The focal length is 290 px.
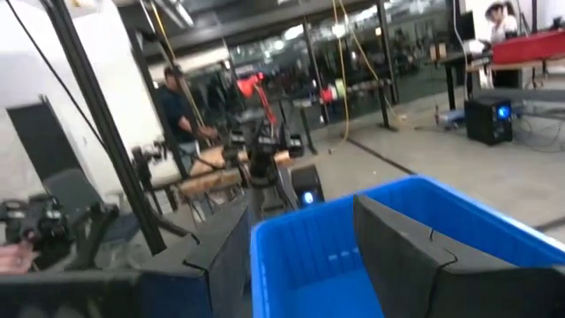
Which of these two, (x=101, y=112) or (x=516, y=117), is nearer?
(x=101, y=112)

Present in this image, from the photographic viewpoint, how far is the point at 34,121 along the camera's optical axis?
10.757ft

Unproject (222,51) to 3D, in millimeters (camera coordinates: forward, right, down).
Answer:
(5311, -1081, -1952)

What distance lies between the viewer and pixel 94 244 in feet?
2.983

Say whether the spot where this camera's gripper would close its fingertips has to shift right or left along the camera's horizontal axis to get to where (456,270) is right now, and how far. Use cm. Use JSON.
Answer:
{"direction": "right", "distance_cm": 2.4}

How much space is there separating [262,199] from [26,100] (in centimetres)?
404.8

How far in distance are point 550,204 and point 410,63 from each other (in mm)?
3913

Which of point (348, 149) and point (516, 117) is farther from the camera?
point (348, 149)

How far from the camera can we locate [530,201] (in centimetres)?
215.5

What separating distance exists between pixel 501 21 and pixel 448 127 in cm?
145.9

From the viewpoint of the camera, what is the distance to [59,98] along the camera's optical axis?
3.707m

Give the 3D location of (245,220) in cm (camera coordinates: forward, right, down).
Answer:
(9.0, -1.1, 2.0)

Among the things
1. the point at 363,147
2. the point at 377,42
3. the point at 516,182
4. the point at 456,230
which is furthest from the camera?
the point at 377,42

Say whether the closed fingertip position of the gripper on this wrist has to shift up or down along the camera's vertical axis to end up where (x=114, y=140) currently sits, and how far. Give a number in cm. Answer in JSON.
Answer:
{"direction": "up", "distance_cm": 6.2}

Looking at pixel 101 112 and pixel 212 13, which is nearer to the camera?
pixel 101 112

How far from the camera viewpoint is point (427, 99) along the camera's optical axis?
5492 millimetres

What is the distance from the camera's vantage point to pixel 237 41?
17.448 feet

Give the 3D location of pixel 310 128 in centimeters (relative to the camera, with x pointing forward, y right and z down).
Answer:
(549.4, 55.0, -54.8)

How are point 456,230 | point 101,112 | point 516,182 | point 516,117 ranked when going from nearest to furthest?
point 456,230
point 101,112
point 516,182
point 516,117

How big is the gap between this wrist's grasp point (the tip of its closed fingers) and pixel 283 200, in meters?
0.757

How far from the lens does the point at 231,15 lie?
5247 millimetres

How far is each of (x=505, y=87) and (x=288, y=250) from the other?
3.941 metres

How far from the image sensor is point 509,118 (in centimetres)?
311.0

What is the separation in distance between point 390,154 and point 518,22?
7.427 ft

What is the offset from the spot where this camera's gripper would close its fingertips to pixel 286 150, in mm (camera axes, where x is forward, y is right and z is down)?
(616, 2, -35)

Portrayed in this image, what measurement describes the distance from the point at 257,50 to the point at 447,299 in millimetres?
5676

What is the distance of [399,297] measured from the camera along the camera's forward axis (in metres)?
0.075
